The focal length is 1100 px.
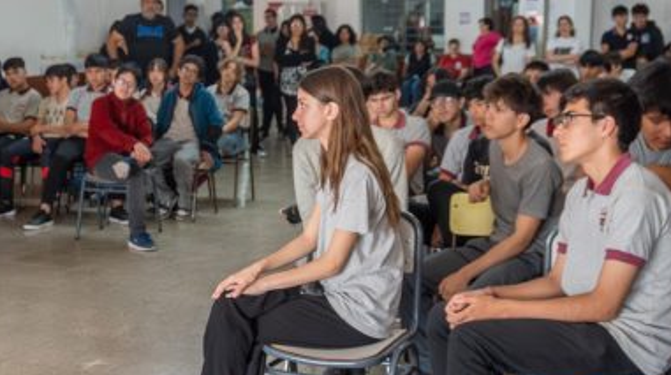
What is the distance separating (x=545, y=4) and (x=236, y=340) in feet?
37.4

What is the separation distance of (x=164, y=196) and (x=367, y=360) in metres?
4.99

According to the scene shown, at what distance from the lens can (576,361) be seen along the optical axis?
2.88 metres

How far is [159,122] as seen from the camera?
25.8 feet

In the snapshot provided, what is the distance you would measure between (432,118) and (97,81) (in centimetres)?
297

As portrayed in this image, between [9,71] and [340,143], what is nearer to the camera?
[340,143]

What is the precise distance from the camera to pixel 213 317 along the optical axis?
3.24 meters

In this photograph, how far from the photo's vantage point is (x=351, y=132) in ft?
10.7

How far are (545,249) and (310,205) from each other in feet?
2.70

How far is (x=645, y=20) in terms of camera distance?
12672 millimetres

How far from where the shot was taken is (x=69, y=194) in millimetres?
8141

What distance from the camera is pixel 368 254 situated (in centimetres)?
322

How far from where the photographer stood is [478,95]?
16.5ft

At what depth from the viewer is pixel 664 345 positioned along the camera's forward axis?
2926 millimetres

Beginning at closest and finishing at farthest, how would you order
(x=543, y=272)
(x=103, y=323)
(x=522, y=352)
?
(x=522, y=352) → (x=543, y=272) → (x=103, y=323)

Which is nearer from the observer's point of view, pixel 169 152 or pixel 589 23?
pixel 169 152

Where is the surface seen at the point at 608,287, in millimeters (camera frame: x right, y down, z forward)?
(678, 252, 2844)

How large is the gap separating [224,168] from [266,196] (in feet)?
6.37

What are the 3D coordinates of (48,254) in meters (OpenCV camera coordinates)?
(-1.75, 0.41, 6.60)

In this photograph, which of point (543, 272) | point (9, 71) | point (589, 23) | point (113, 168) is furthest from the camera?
point (589, 23)

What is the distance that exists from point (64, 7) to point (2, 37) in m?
1.08

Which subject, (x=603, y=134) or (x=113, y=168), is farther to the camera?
(x=113, y=168)

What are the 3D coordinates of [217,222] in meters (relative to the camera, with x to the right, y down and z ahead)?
(-0.83, 0.25, 7.74)
